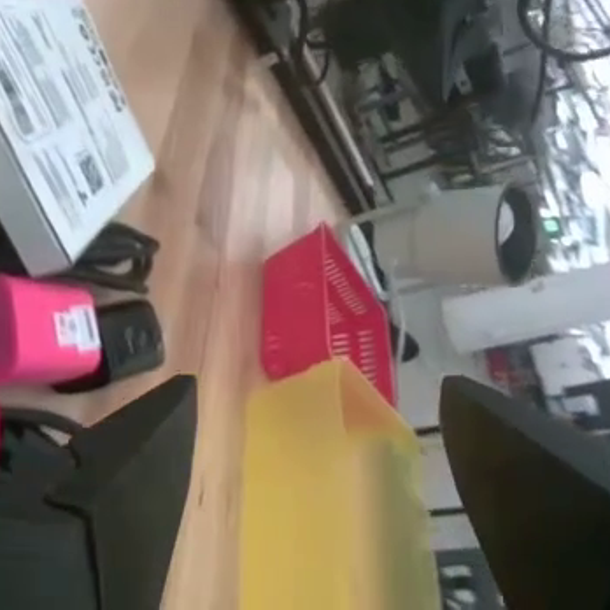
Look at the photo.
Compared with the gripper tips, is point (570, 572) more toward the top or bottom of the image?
bottom

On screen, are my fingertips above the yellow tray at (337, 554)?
yes

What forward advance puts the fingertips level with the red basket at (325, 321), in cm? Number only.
25.0

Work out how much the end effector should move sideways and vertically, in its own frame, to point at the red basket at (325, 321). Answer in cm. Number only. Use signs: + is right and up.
2.7, -9.1

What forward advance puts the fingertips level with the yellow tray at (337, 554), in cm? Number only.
12.6

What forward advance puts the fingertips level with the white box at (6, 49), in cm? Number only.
9.9

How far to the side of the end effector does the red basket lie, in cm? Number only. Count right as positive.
2.7

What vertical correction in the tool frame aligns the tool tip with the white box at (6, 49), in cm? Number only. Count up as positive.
6.6

